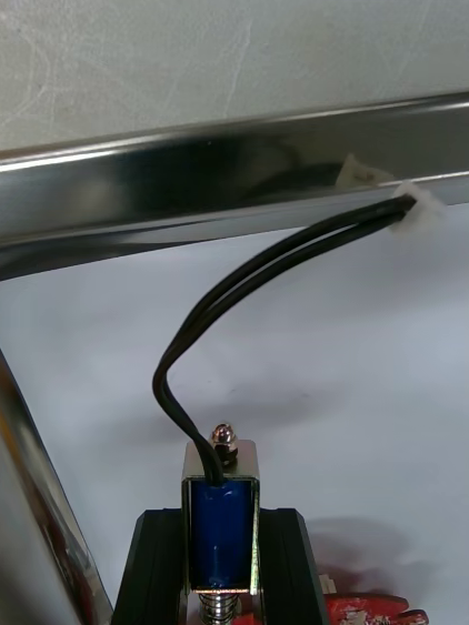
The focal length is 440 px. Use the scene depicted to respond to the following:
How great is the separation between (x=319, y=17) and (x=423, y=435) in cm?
11.0

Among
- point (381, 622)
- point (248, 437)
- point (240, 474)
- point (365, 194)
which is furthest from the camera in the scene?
point (381, 622)

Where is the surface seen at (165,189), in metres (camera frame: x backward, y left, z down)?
(-0.061, 0.010, -0.017)

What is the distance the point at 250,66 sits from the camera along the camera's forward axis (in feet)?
0.274

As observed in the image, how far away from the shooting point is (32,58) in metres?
0.078

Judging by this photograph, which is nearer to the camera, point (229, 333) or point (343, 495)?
point (229, 333)

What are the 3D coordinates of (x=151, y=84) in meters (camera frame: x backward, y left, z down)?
(-0.083, 0.016, -0.043)

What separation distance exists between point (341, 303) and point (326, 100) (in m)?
0.045

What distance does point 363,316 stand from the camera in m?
0.108

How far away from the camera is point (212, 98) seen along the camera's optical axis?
0.085 meters

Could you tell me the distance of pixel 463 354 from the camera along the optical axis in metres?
0.117

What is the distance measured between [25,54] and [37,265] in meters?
0.039

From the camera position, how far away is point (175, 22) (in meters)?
0.079

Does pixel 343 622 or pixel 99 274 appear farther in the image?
pixel 343 622

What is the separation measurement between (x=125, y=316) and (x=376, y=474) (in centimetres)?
8.9

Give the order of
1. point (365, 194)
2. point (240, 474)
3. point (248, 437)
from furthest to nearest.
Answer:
point (248, 437) > point (240, 474) > point (365, 194)

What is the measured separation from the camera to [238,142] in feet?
0.193

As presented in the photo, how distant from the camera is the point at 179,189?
61 millimetres

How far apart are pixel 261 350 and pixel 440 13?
7.8cm

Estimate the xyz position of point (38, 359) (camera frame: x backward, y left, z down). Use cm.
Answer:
(-10.0, 4.6, 1.1)

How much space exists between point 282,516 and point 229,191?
7.3 centimetres

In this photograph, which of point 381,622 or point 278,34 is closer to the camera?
point 278,34

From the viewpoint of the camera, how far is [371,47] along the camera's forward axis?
0.279 feet
